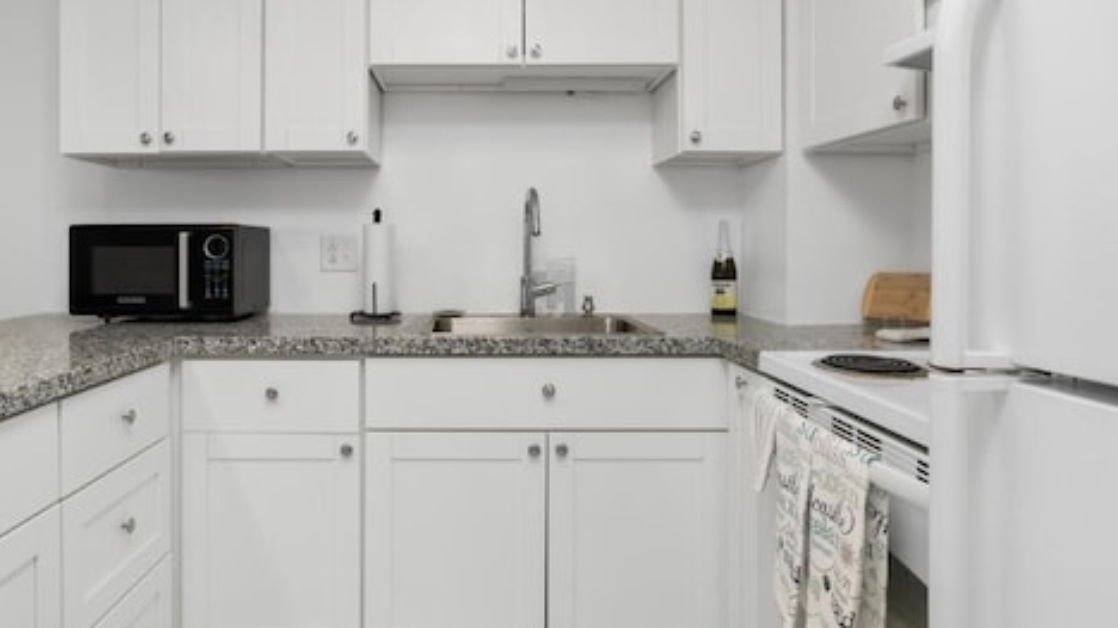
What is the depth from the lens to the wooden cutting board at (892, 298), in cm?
212.5
